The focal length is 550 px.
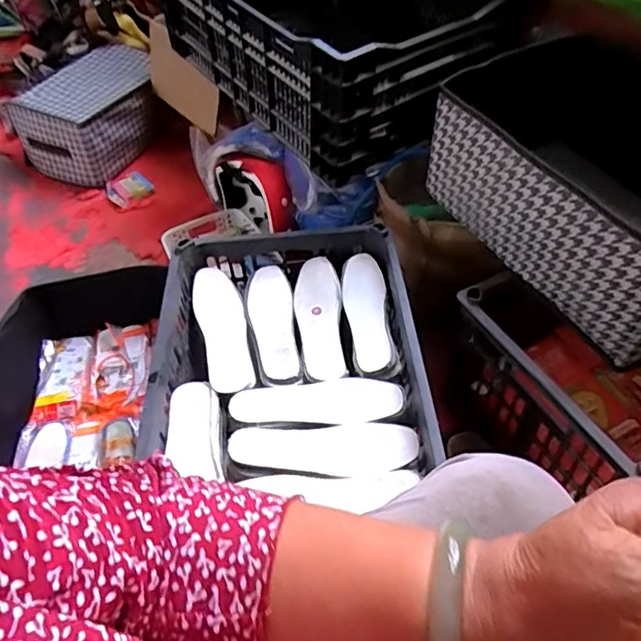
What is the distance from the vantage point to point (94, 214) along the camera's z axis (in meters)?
1.391

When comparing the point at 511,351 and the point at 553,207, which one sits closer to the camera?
the point at 553,207

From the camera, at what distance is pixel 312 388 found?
75.1 centimetres

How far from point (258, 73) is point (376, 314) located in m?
0.473

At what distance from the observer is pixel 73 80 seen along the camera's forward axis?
1.597 m

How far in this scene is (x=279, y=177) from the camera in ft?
3.729

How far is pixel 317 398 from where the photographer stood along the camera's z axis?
738 mm

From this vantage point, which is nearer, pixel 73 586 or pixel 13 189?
pixel 73 586

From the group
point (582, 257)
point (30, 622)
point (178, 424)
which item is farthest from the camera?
point (178, 424)

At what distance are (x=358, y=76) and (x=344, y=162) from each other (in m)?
0.146

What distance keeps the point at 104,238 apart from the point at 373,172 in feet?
2.437

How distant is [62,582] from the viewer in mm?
225

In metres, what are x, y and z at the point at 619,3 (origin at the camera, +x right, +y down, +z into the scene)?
(0.461, -0.490, 0.854)

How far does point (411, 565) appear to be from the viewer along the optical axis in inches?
9.77

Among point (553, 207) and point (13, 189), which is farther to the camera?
point (13, 189)

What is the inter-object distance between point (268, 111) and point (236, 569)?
0.882 meters

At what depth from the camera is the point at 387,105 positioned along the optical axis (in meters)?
0.880

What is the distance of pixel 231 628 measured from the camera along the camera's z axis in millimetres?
266

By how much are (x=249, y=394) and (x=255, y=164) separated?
0.583m

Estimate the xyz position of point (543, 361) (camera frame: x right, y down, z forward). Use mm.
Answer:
(365, 67, 904)

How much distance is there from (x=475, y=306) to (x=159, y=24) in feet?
3.654

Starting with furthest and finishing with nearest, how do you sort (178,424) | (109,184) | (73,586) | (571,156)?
(109,184) → (571,156) → (178,424) → (73,586)

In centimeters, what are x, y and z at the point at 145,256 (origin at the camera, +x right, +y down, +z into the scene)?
(-41.1, -15.0, 130.1)
